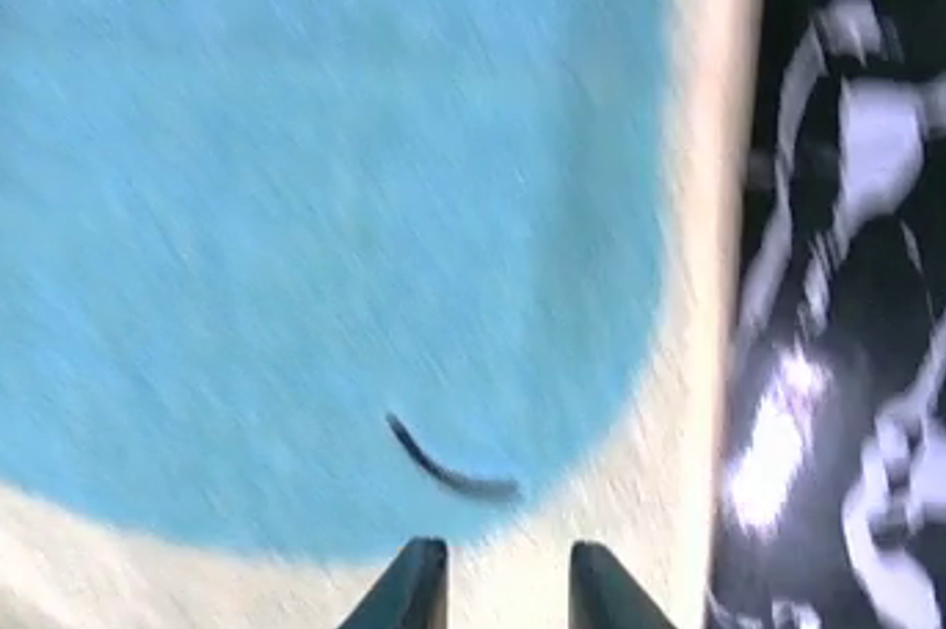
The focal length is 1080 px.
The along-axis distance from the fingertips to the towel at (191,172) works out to 4 in.
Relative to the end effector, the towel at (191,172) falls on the left.
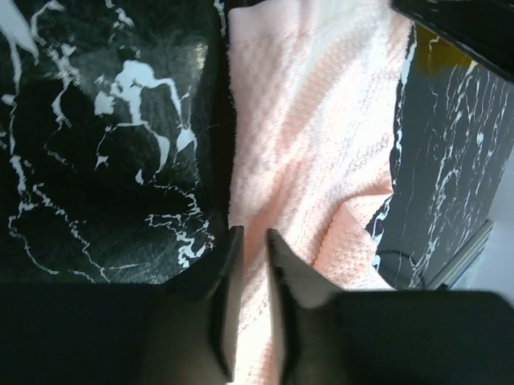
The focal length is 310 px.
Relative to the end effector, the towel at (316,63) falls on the right.
